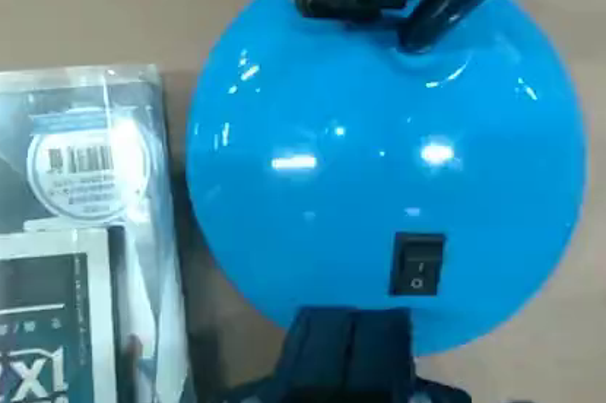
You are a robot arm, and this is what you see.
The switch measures 1.4 centimetres across.
